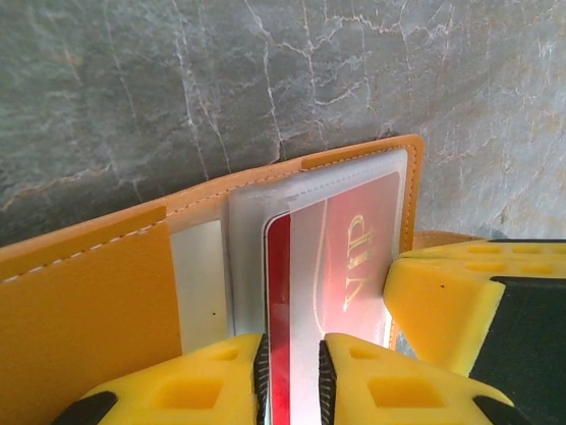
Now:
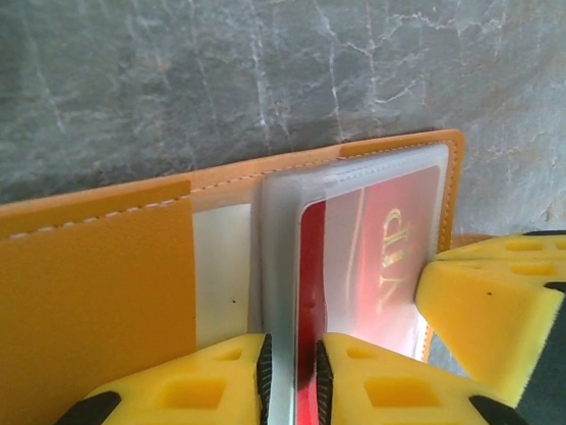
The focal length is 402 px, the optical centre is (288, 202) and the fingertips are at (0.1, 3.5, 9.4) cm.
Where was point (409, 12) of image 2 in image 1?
[350, 14]
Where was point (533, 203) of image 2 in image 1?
[488, 206]
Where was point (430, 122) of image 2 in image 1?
[376, 125]
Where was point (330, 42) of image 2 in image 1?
[263, 41]
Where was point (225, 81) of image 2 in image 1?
[146, 78]
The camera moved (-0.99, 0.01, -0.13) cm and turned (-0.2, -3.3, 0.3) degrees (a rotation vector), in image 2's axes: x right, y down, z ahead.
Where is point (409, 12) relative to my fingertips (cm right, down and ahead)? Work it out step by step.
Match in image 1: (350, 14)
Lens distortion: small
Corrected for the turn = (350, 14) rotated by (0.2, 3.3, -0.3) degrees = (373, 10)
Shift in x = 373 - 409 = -36 px
Pixels from centre = 373 - 288 = 85 px
Depth = (focal length * move right - pixels from centre * move ahead) / shift = (402 * (-0.99) - 85 * (-0.13)) / (-36) = (-397.98 - (-11.05)) / (-36) = -386.93 / (-36) = 10.7 cm
Right of the camera = (x - centre x) * depth / focal length = (409 - 288) * 10.7 / 402 = 3.2 cm
Down from the camera = (y - centre y) * depth / focal length = (12 - 202) * 10.7 / 402 = -5.1 cm
Offset = (right, down, depth) - fingertips = (3.2, -5.1, 10.7) - (0.1, 3.5, 9.4) = (3.1, -8.6, 1.3) cm
Is that point where the fingertips would close? no
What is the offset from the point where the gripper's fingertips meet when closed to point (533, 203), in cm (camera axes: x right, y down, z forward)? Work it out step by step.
Match in image 1: (488, 206)
Lens distortion: small, but there's too little parallax to triangulate reliably
Depth: about 22.1 cm
Right of the camera: about 13.7 cm
Down from the camera: about 0.0 cm
Offset = (right, down, depth) - fingertips = (13.7, 0.0, 22.1) - (0.1, 3.5, 9.4) = (13.6, -3.5, 12.7) cm
Is that point where the fingertips would close? no
